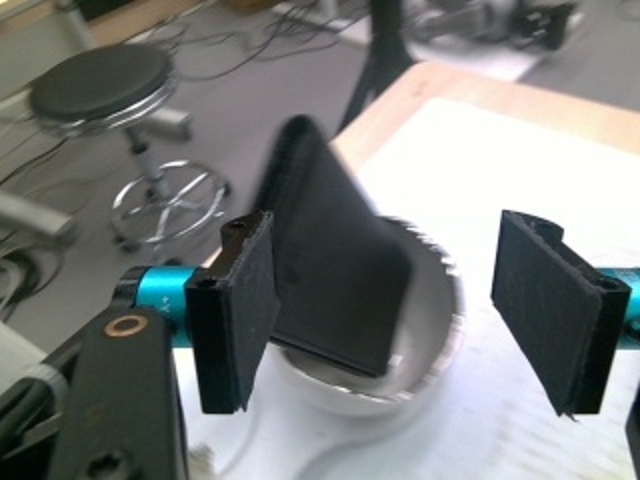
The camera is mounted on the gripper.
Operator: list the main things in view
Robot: gripper fingers, black wallet-like item, bowl, table, stool, cables
Operator: Depth to the pouch near (x=335, y=265), please. Answer in millimetres.
Robot: 240 mm
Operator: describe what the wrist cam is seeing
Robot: A black wallet-like item sits tilted in a metallic bowl on a white-topped table between two black gripper fingers, with a round stool and cables on the grey floor behind.
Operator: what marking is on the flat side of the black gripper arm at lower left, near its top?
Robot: a copper-colored ring
